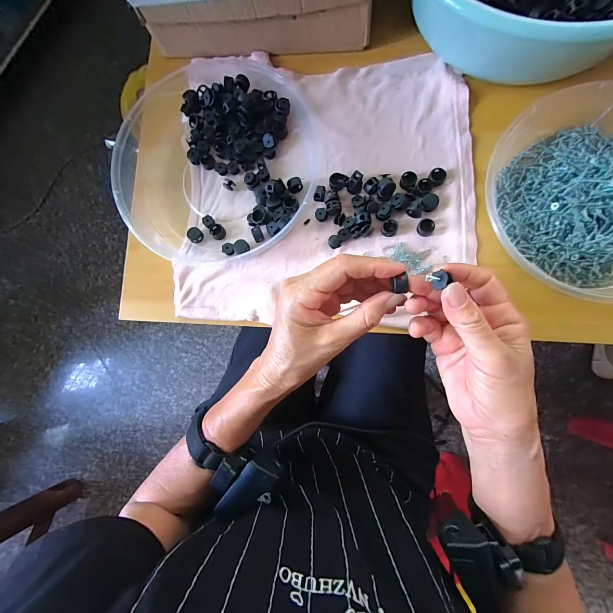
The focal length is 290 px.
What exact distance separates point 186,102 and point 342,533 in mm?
481

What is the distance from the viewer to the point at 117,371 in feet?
2.903

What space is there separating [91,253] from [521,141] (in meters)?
1.128

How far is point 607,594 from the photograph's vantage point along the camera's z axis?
2.233 feet

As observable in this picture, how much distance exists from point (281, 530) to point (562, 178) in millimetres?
413

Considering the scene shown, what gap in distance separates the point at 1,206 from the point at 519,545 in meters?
1.638

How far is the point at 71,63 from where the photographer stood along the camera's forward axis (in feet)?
3.371

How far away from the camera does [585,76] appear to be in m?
0.314

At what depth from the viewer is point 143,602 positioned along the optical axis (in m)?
0.163

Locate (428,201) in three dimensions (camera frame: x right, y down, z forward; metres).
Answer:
(0.130, -0.112, 0.315)

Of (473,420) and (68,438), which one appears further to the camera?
(68,438)

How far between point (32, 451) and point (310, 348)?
114.8cm

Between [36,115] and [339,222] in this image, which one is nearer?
[339,222]

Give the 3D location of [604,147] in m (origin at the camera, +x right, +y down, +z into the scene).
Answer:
(0.293, -0.156, 0.292)

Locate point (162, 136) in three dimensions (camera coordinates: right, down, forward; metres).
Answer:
(-0.179, -0.210, 0.364)

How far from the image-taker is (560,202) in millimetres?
281

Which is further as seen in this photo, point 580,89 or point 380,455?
point 380,455

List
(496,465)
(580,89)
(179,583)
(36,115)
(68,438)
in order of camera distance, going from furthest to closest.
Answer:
(36,115)
(68,438)
(580,89)
(496,465)
(179,583)

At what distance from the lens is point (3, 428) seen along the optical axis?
0.895 meters

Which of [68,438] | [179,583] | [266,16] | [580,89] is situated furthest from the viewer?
[68,438]

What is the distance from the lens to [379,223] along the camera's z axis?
1.053 ft

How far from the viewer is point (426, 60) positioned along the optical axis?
339 mm

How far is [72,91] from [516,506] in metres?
1.615
